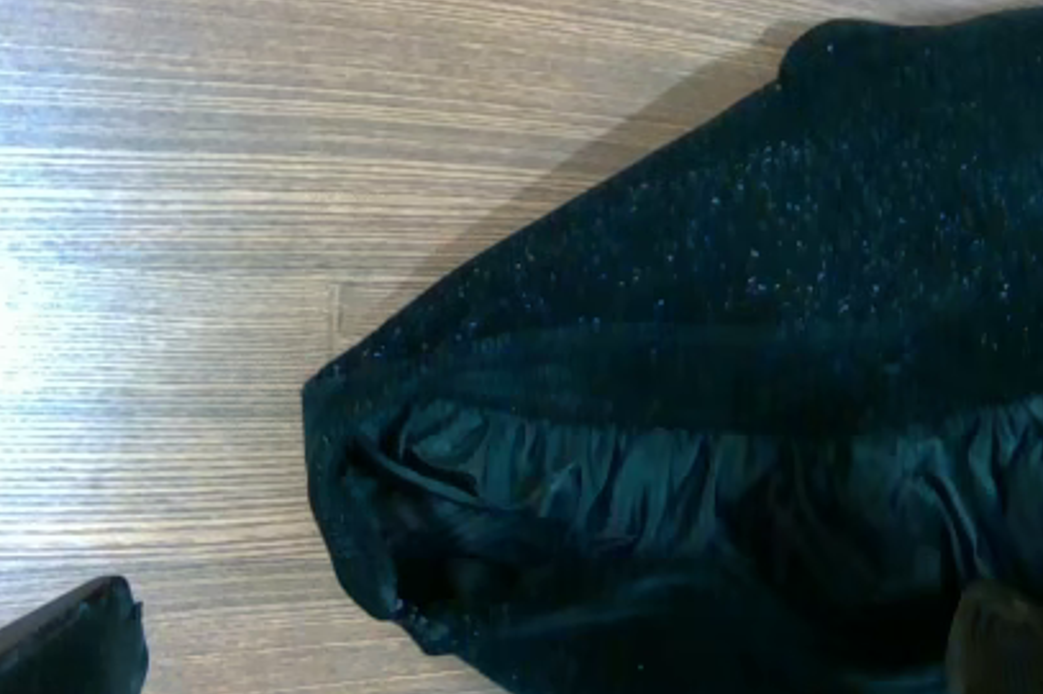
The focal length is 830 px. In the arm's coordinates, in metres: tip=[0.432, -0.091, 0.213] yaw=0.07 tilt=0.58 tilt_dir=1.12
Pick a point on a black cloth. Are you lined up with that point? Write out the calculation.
Black cloth: pixel (826, 382)
Where the gripper would land: (367, 444)
Offset right in the picture ~ 0.169 m
Offset up in the picture ~ 0.021 m
Picture right, in the arm's axes = (cos(yaw), sin(yaw)) = (cos(0.07), sin(0.07)) = (0.998, 0.070)
Picture up, in the arm's axes = (-sin(yaw), cos(yaw)) = (-0.070, 0.998)
Move = offset right * picture right + offset up * picture up = 0.169 * (0.998, 0.070) + 0.021 * (-0.070, 0.998) = (0.167, 0.033) m
Target = tip + move = (0.432, -0.091) + (0.167, 0.033) = (0.599, -0.058) m
Length of the move = sqrt(0.167**2 + 0.033**2) = 0.170 m
Lined up (within 0.02 m)? 0.170 >= 0.02, so no
